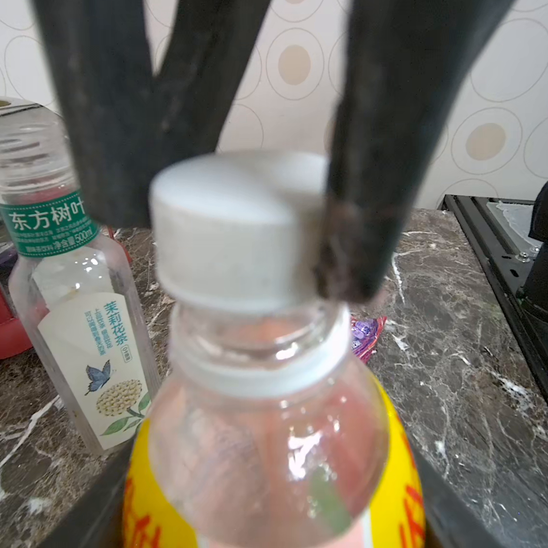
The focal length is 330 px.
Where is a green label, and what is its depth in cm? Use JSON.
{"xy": [52, 227], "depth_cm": 16.2}
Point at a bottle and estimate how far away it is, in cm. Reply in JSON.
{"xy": [71, 284], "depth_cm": 17.3}
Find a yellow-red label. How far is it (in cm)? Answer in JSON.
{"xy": [388, 526], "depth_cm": 5.8}
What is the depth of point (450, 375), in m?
0.286
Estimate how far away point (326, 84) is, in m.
0.583
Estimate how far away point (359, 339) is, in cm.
28.4
